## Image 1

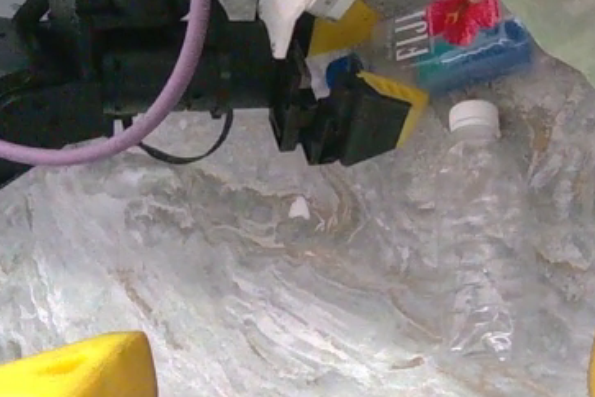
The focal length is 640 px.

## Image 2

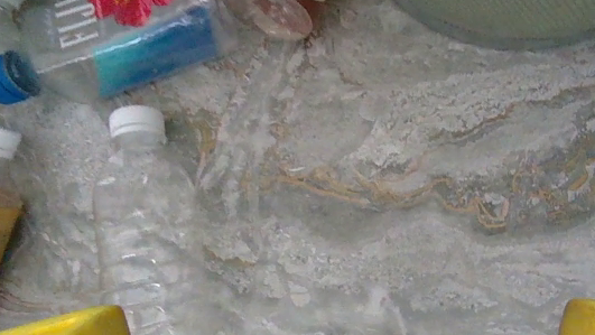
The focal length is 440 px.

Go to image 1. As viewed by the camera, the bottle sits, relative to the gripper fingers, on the right.
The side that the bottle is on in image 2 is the left.
